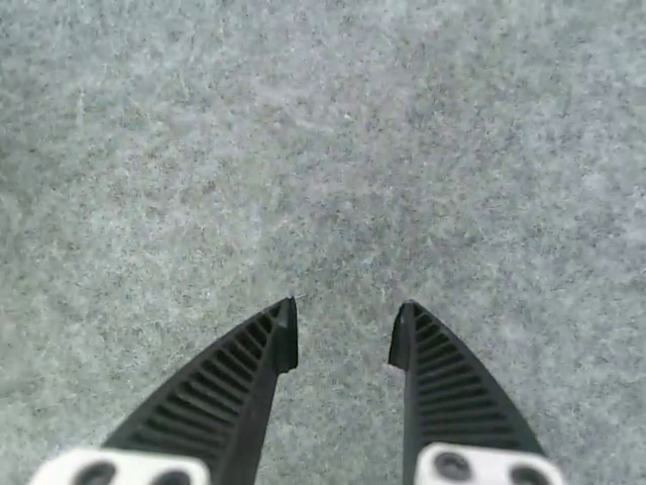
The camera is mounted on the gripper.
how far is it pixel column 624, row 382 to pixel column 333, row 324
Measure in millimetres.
I'd say 102mm.

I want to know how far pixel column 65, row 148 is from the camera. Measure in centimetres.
Roughly 18.9cm.

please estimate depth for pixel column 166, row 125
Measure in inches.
Estimated at 7.4in.

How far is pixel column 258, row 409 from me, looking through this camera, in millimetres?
Somewhere near 100mm.

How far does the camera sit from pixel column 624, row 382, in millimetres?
Around 159mm.

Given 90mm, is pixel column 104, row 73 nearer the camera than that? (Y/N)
N.

